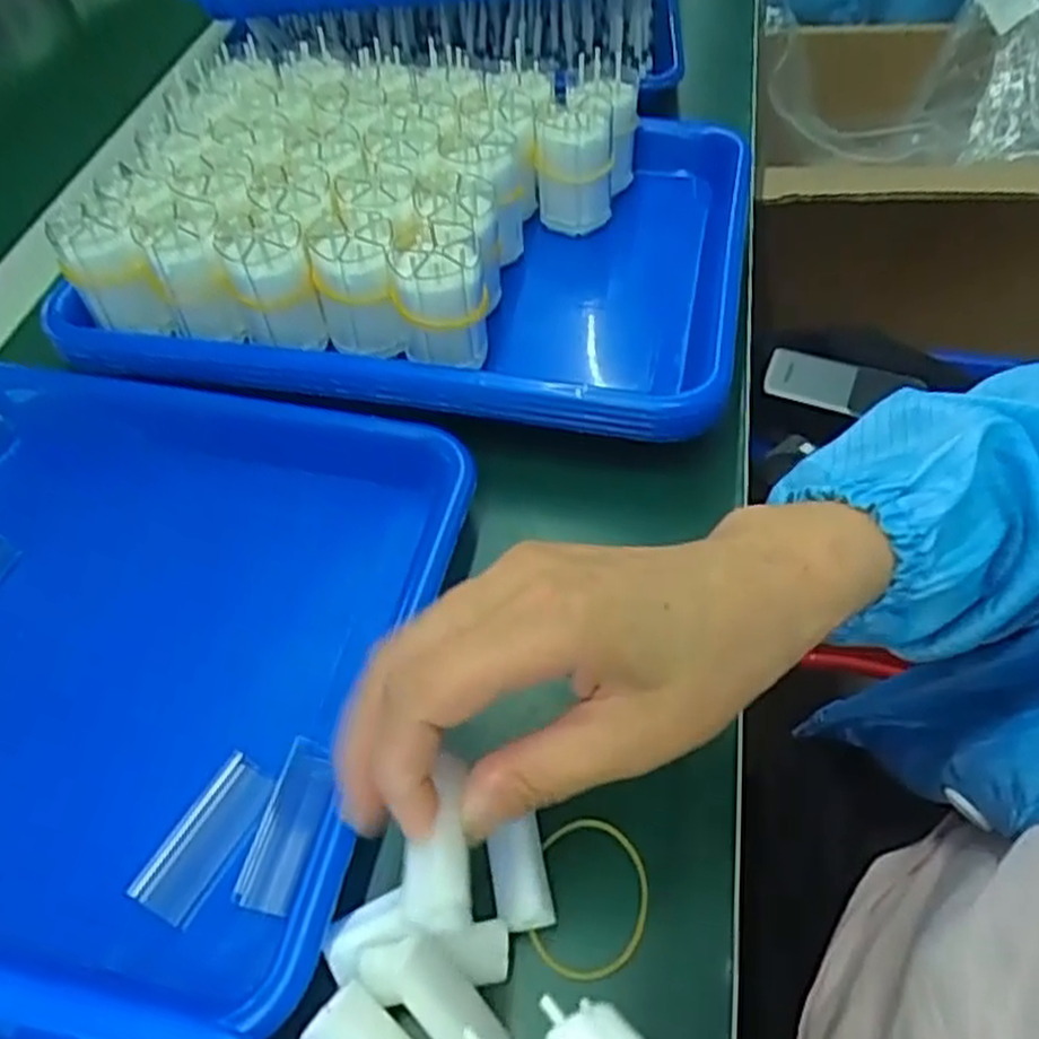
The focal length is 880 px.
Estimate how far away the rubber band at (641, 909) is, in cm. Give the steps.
Endpoints: (588, 817), (588, 983)
Real size ≈ 5.4 cm
Apparent size = 983 - 817 = 166 px
Distance = focal length · real size / apparent size = 880 · 5.4 / 166 = 28.6 cm
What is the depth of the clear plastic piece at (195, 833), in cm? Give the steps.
Endpoints: (259, 770), (150, 912)
Real size ≈ 6.1 cm
Apparent size = √((259 - 150)² + (912 - 770)²) = 179 px
Distance = focal length · real size / apparent size = 880 · 6.1 / 179 = 30.0 cm
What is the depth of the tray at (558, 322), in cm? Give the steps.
Endpoints: (57, 286), (736, 361)
Real size ≈ 35.0 cm
Apparent size = √((736 - 57)² + (361 - 286)²) = 683 px
Distance = focal length · real size / apparent size = 880 · 35.0 / 683 = 45.1 cm
